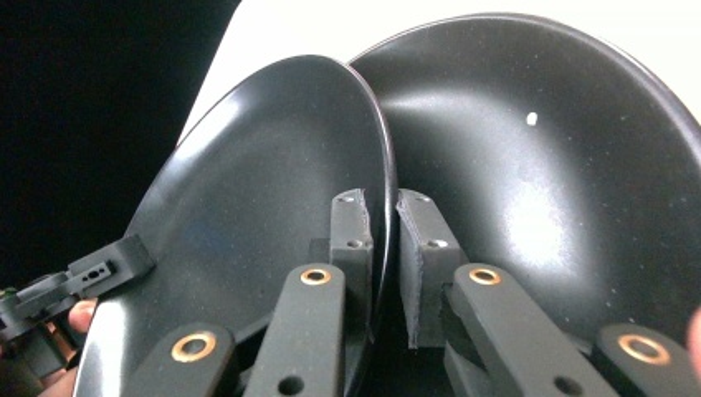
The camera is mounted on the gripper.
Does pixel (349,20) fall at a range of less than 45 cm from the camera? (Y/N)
Y.

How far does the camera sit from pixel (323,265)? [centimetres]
It's roughly 7.3 cm from the lens.

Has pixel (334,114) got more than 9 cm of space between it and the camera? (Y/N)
Y.

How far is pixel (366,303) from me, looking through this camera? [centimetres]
Pixel (366,303) sits about 7.9 cm away.

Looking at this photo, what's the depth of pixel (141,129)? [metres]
Estimated at 0.751 m.

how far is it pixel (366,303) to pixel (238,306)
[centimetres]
The distance is about 12.6 cm.

